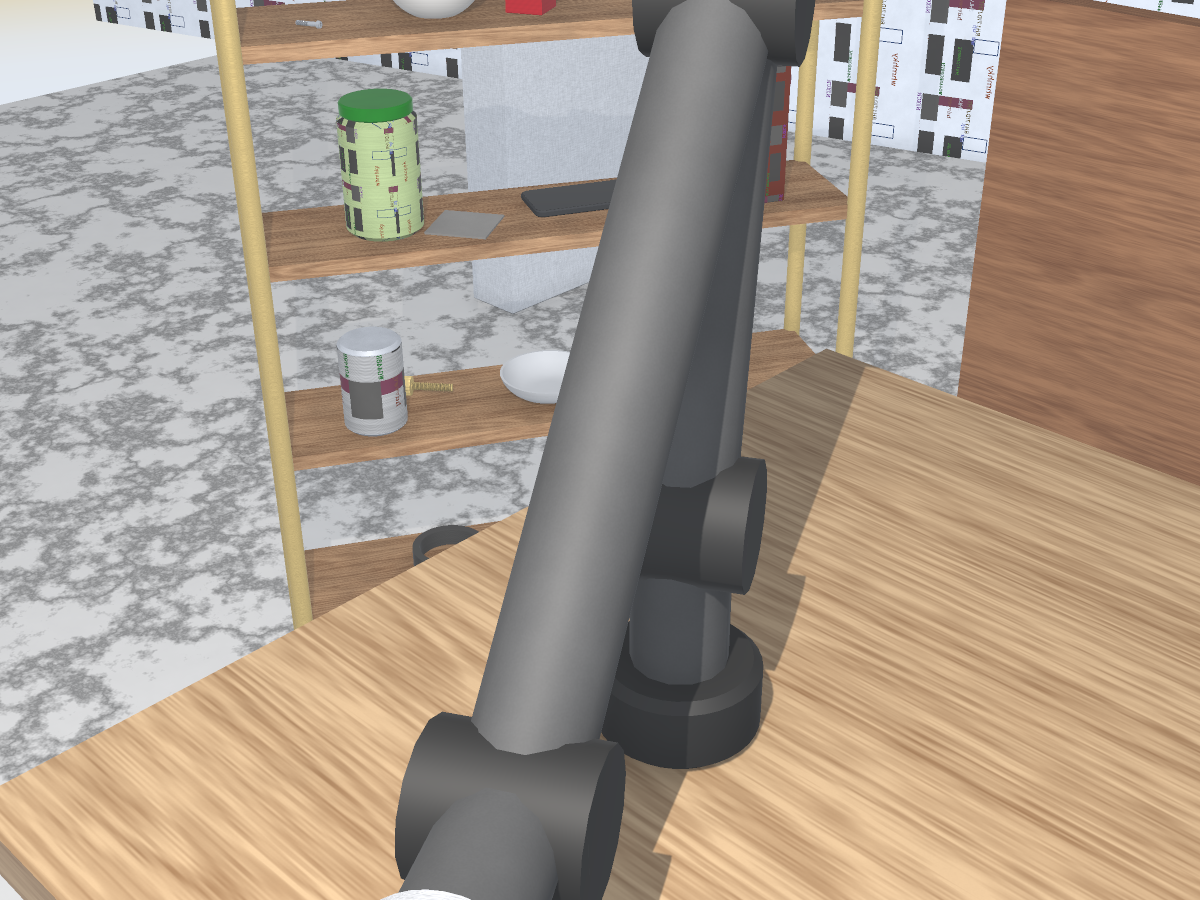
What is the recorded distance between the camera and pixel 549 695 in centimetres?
45.5

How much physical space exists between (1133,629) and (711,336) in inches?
10.98

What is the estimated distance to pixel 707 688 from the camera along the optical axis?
60.4cm

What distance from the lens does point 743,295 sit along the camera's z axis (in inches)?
21.85

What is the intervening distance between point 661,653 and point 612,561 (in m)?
0.140

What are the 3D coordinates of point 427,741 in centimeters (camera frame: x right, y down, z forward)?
(-5.2, 8.9, 45.6)

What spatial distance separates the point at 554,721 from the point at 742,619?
26.2cm

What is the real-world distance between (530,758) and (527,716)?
0.013 meters

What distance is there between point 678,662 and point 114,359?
8.672 feet

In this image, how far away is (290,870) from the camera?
56.6 centimetres

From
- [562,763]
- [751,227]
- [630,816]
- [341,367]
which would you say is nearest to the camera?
[562,763]

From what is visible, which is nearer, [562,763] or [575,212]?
[562,763]

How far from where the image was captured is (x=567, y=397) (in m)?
0.488

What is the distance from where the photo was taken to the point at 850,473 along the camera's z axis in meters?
0.819

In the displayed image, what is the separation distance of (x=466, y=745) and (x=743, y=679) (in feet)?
0.601

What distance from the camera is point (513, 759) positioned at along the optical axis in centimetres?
44.8

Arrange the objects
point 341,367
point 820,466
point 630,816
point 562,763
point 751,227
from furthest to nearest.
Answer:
point 341,367 → point 820,466 → point 630,816 → point 751,227 → point 562,763

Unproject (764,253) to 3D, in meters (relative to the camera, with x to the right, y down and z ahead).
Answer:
(0.383, -0.457, 3.489)

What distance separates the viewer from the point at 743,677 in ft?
2.000

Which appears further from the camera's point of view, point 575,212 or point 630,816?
point 575,212

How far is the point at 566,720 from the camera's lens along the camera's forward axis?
0.455m

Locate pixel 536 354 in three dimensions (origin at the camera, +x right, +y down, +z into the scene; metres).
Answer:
(-0.079, -0.119, 1.872)
